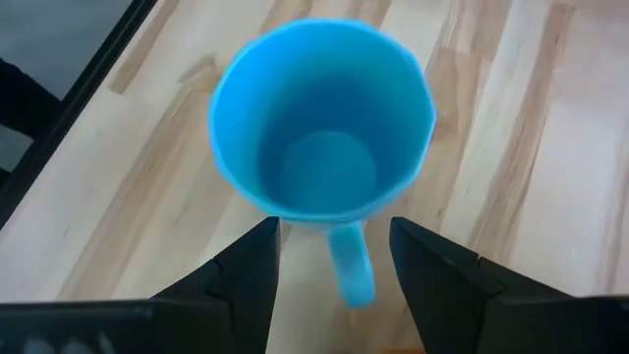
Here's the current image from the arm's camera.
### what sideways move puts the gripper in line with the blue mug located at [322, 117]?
Left: 0.004m

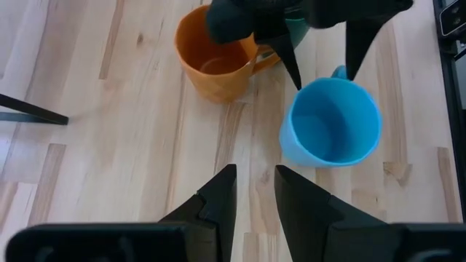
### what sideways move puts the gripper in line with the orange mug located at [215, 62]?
Left: 0.039m

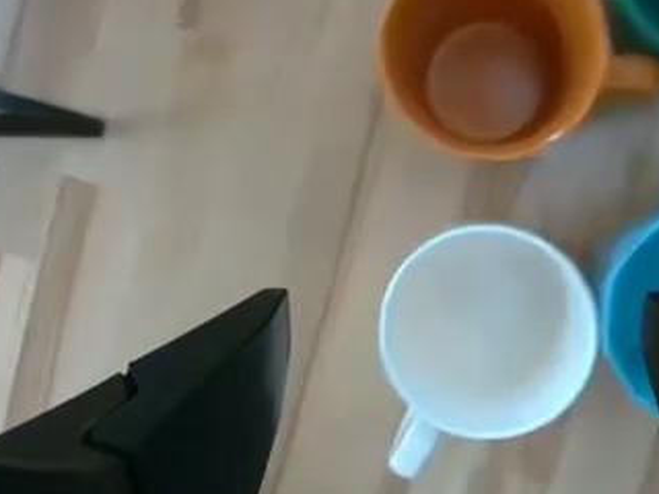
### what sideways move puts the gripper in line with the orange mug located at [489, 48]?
Right: 0.031m

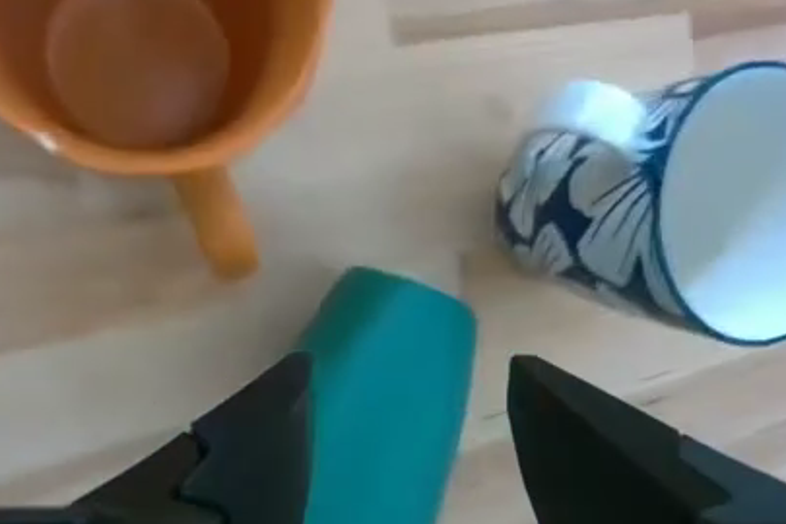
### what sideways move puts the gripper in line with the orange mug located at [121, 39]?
Left: 0.092m

